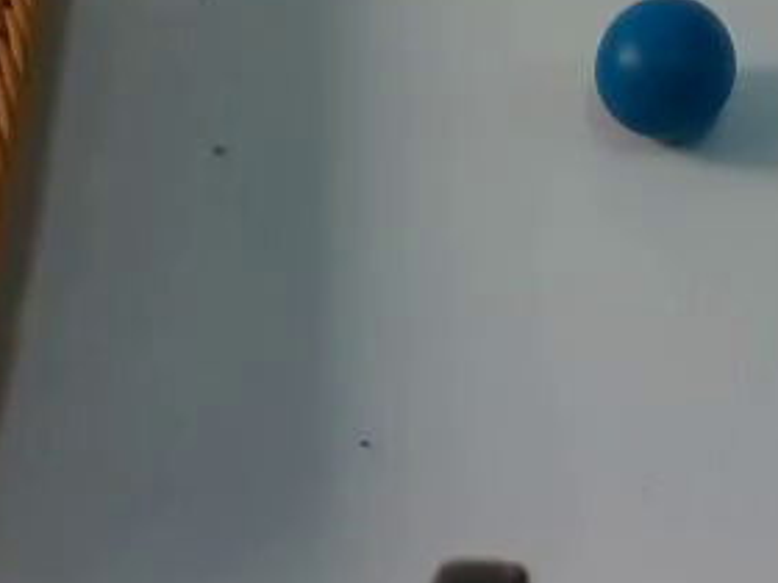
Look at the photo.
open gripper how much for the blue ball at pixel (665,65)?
~4.2cm
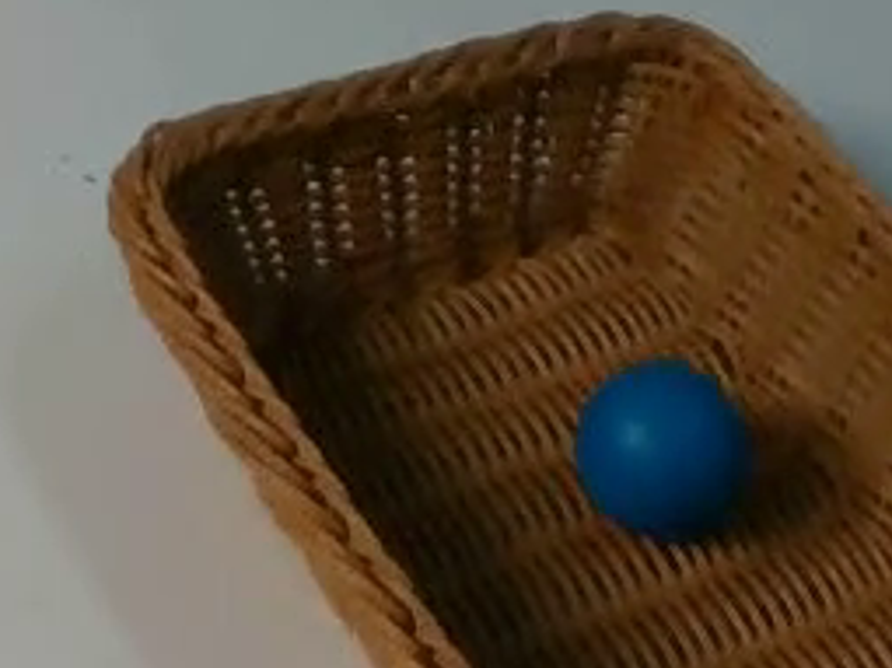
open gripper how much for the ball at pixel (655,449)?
~4.5cm
